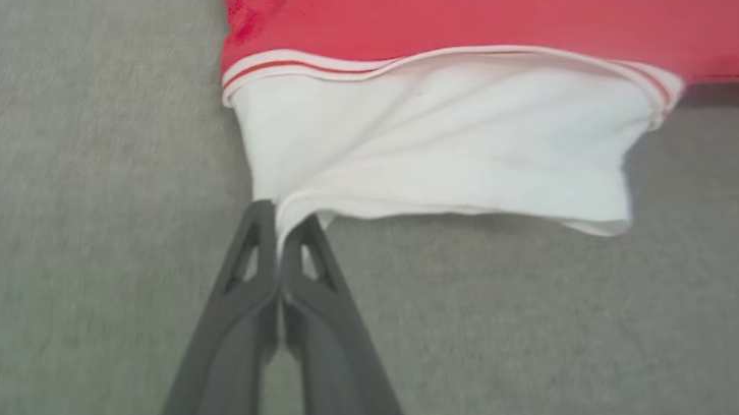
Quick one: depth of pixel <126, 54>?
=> 20.8 cm
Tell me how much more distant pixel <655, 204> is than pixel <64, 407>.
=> 8.6 cm
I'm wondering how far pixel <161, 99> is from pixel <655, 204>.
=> 21.0 cm
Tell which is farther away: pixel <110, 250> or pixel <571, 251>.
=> Pixel <571, 251>
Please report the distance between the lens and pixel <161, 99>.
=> 19.8 cm
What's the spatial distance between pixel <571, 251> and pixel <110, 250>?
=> 16.9 cm
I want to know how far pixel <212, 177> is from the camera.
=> 18.4 cm
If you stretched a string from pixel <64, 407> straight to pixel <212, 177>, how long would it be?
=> 8.9 cm
